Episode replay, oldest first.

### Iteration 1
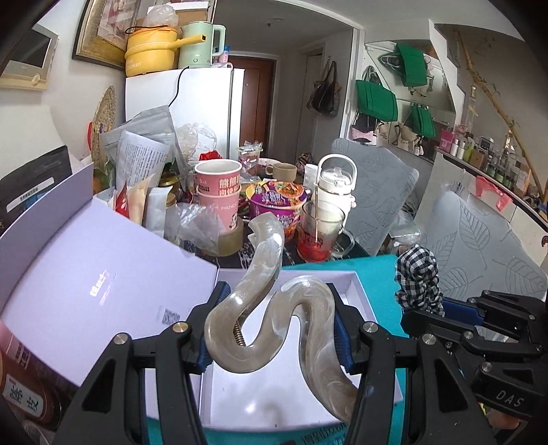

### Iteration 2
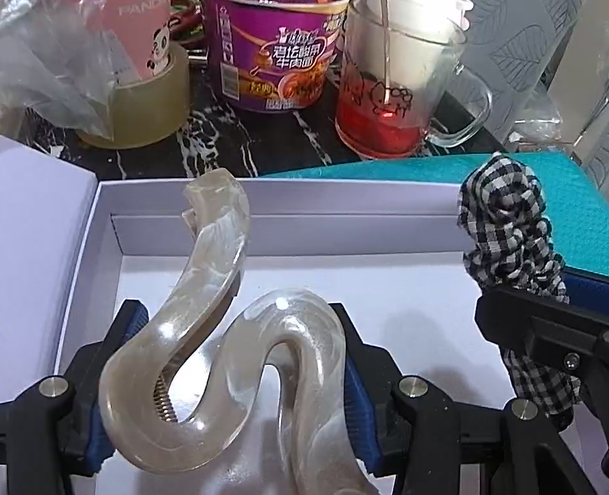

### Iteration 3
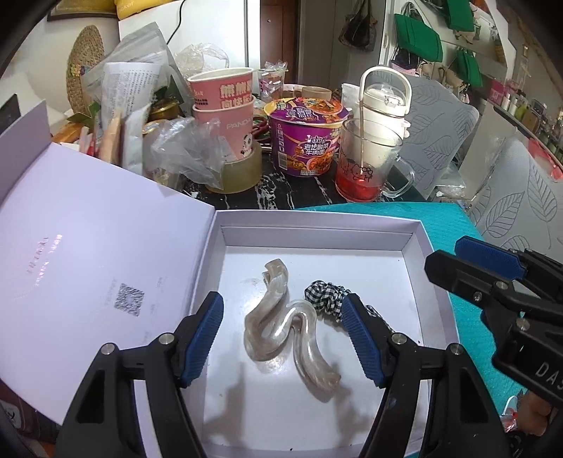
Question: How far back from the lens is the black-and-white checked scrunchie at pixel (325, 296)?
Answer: Its depth is about 0.18 m.

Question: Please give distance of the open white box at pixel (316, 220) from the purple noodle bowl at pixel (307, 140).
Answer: Close to 0.14 m.

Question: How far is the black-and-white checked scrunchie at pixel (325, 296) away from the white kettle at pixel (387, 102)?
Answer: They're about 0.30 m apart.

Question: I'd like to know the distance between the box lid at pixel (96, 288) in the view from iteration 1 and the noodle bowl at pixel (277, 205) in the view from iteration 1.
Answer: 0.33 m or so.

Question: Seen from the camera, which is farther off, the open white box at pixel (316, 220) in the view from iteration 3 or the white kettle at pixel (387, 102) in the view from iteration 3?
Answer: Looks like the white kettle.

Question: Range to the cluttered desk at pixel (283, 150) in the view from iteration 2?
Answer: It's roughly 0.29 m from the lens.

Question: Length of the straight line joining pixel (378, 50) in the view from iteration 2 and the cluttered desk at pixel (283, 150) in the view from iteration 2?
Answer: The distance is about 0.10 m.

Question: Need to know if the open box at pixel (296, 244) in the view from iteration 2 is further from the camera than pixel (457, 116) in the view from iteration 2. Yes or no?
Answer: No.

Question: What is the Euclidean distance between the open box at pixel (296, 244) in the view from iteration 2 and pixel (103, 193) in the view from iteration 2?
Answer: About 0.10 m.

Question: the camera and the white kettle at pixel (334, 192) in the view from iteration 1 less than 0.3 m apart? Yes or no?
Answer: No.

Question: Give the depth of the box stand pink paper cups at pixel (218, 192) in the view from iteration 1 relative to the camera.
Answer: The camera is 0.35 m from the box stand pink paper cups at pixel (218, 192) in the view from iteration 1.

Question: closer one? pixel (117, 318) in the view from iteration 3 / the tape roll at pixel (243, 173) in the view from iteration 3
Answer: Pixel (117, 318) in the view from iteration 3 is closest.

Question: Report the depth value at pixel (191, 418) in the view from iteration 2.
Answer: 0.08 m, roughly.

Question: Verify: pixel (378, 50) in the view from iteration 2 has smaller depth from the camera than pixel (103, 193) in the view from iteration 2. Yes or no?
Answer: No.

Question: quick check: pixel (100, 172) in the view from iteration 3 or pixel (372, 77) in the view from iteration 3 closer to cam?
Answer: Looks like pixel (100, 172) in the view from iteration 3.

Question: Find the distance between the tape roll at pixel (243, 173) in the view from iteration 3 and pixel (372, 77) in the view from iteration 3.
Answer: Best guess: 0.66 m.

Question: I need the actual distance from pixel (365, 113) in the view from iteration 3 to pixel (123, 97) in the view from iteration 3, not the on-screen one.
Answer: About 0.39 m, straight-line.

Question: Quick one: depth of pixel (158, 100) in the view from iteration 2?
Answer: It's roughly 0.26 m from the lens.

